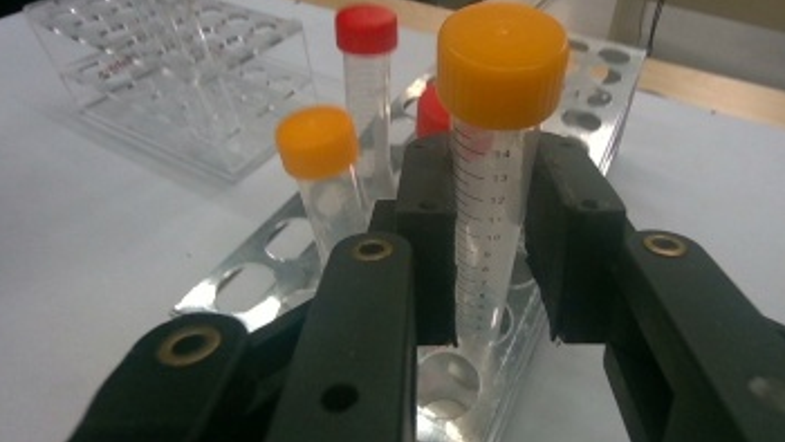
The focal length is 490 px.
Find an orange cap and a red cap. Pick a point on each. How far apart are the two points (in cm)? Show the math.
Orange cap: at (503, 39), depth ≈ 7.2 cm
Red cap: at (366, 37), depth ≈ 15.9 cm
Gap across the image ≈ 4.4 cm
Depth gap = 15.9 - 7.2 = 8.7 cm
Distance = √(gap across the image² + depth gap²) = √(4.4² + 8.7²) = 9.7 cm
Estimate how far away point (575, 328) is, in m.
0.08
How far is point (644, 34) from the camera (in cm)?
180.0
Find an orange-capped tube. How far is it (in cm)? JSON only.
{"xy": [317, 149], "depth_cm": 12.4}
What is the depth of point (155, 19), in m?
0.30
